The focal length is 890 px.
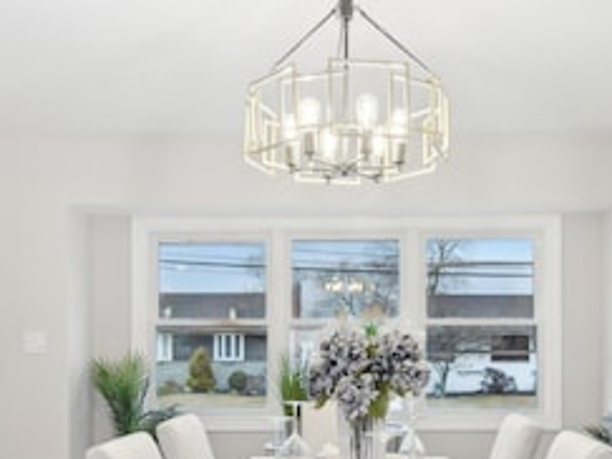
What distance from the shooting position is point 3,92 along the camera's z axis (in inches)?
181

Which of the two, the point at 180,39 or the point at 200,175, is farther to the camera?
the point at 200,175

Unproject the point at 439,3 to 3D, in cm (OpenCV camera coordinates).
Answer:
(50, -83, 342)

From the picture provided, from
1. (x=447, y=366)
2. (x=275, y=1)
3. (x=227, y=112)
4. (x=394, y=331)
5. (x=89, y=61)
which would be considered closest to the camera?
(x=394, y=331)

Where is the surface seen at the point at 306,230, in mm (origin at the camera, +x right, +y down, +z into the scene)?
(5, 21, 5947)

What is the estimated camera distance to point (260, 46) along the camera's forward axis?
3.91m

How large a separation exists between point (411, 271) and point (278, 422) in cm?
309

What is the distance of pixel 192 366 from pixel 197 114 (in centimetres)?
180

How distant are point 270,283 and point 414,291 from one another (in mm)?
956

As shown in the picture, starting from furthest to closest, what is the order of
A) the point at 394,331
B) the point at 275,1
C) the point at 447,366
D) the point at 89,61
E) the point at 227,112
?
the point at 447,366, the point at 227,112, the point at 89,61, the point at 275,1, the point at 394,331

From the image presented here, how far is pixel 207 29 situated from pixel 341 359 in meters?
1.82

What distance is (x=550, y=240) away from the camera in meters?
5.82

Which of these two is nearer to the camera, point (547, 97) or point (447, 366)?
point (547, 97)

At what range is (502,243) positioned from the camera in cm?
591

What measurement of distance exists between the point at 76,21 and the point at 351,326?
191cm

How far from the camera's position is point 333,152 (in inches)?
111

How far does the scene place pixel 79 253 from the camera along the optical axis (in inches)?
222

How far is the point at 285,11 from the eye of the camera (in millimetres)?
3524

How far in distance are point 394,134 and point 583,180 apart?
2.83 m

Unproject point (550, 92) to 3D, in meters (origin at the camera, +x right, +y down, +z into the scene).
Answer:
(1.22, -0.67, 4.51)

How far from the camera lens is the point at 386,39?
3.78 metres

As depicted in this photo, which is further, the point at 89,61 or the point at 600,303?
the point at 600,303

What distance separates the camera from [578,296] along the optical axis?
223 inches
